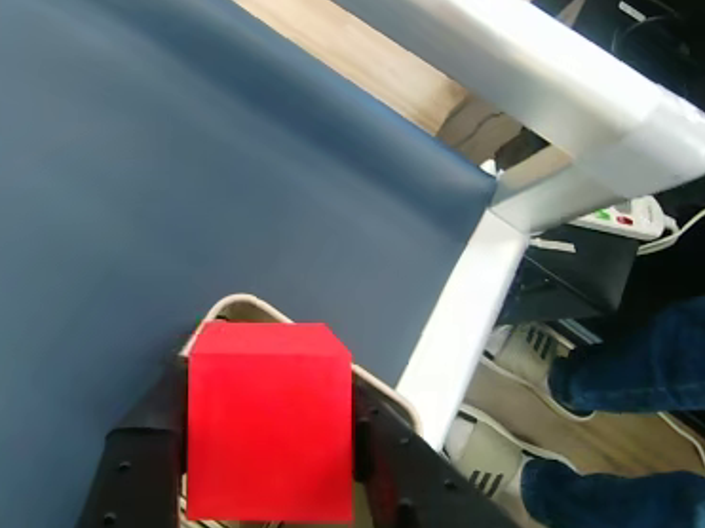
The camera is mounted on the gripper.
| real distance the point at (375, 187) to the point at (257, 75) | 0.09 metres |
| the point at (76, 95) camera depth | 0.21 metres |
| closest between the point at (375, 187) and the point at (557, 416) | The point at (375, 187) |
